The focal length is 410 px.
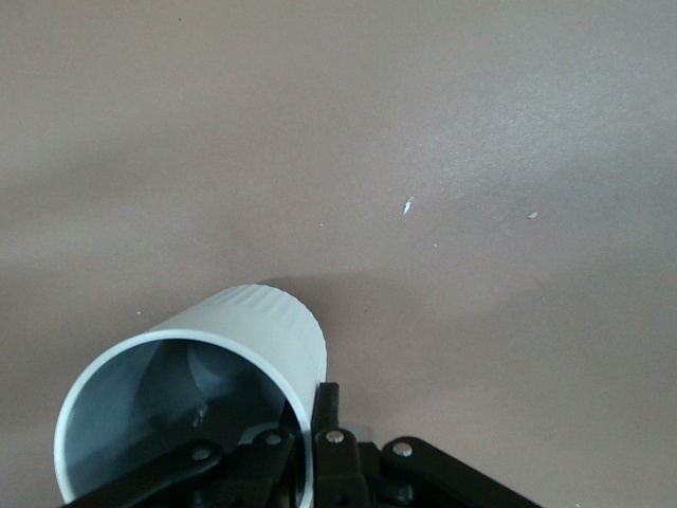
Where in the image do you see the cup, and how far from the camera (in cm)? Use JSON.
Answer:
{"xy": [255, 339], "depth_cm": 13.4}

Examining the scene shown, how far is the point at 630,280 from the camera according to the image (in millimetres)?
228

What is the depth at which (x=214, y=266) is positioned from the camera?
23.5 cm

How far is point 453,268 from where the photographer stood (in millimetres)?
231

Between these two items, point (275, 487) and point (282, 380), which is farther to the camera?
point (282, 380)

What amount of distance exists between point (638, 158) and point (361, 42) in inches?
6.53

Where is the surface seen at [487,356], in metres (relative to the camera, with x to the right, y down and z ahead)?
(0.084, 0.057, 0.234)

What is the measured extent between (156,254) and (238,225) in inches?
2.03

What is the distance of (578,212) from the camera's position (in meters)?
0.227

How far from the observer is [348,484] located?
9.0 cm

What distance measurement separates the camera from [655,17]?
8.62 inches

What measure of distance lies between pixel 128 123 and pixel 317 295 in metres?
0.146

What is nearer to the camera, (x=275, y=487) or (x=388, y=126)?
(x=275, y=487)

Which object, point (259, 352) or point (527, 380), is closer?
point (259, 352)

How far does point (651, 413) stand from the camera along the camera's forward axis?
23.2 cm

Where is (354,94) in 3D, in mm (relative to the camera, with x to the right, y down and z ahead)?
(8, -89, 227)

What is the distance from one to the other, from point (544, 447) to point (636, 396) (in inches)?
2.35

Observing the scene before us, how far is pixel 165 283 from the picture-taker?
0.237 meters
